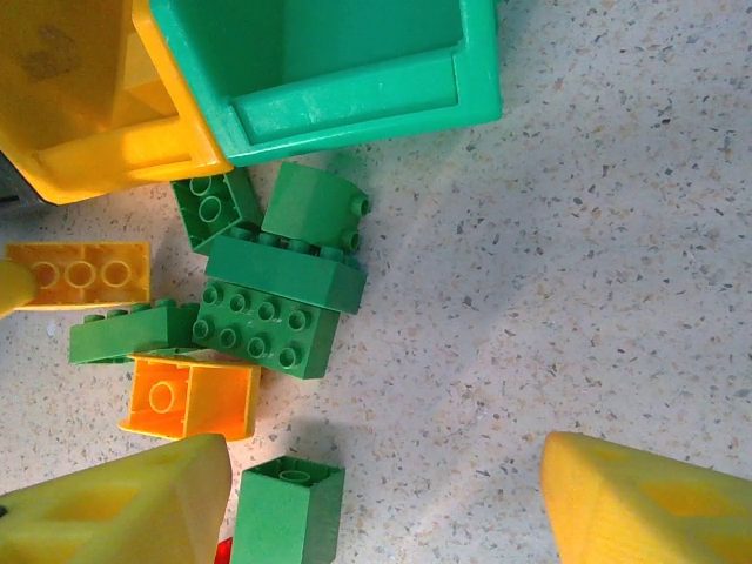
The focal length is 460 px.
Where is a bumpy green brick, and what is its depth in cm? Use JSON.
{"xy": [275, 331], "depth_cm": 20.0}
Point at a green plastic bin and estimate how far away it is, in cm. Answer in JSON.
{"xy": [303, 67], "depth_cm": 23.5}
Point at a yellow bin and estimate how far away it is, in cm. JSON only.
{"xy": [100, 118], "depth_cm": 27.2}
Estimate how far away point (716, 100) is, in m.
0.170
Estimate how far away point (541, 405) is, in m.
0.177
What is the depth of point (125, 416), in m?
0.249
